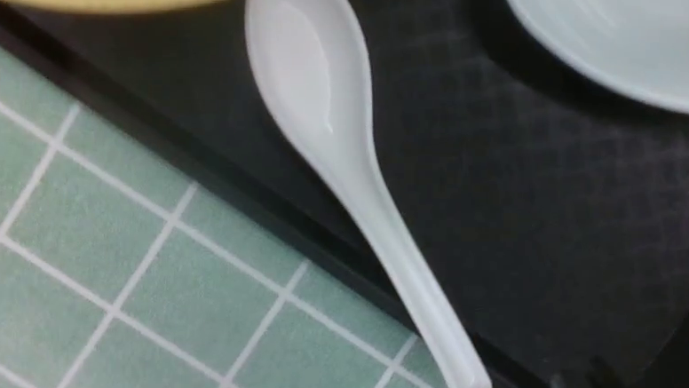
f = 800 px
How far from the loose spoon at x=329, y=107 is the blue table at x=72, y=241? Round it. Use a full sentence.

A straight line from the blue table at x=72, y=241 to the loose spoon at x=329, y=107 would be 4 inches long.

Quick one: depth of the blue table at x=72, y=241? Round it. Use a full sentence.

Relative to the camera, the blue table at x=72, y=241 sits at a depth of 12 inches.

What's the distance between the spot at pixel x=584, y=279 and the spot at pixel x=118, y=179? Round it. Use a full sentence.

The estimated distance from the spot at pixel x=118, y=179 to the spot at pixel x=584, y=279 is 7 inches.

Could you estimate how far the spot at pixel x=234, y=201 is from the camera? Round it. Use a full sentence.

From the viewpoint of this photo, the spot at pixel x=234, y=201 is 11 inches away.

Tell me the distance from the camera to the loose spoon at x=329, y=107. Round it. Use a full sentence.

As far as I can tell, the loose spoon at x=329, y=107 is 11 inches from the camera.

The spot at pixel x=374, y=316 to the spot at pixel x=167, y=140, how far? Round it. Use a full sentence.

Between the spot at pixel x=374, y=316 and the spot at pixel x=167, y=140, the distance is 4 inches.

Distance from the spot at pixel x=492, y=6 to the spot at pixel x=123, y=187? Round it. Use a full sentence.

The distance separating the spot at pixel x=123, y=187 and the spot at pixel x=492, y=6 is roughly 6 inches.

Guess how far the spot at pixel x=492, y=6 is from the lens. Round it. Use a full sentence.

Along the camera's viewing axis, the spot at pixel x=492, y=6 is 11 inches out.

